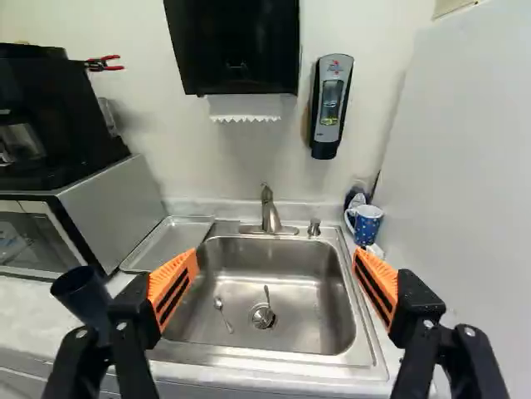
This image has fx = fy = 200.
Operator: Which one is deeper in the image, the towel dispenser at (234,50) or the metal tray?
Robot: metal tray
Operator: I need the width of the soap dispenser at (331,103). Give it in m.
Robot: 0.110
Operator: distance from camera to the dark cup (m)?
Robot: 0.434
Operator: I'd like to know which is nearer the camera: the blue patterned mug or the soap dispenser at (331,103).
Robot: soap dispenser
